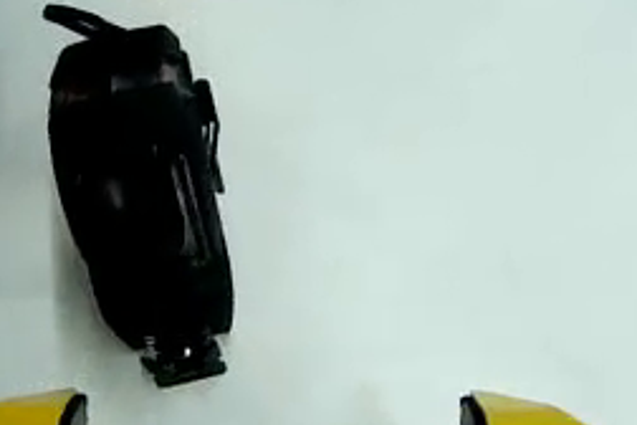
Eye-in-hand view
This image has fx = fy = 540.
Relative to the camera, the black tape measure case sits at a depth of 147 mm.
The true width of the black tape measure case is 48 mm.
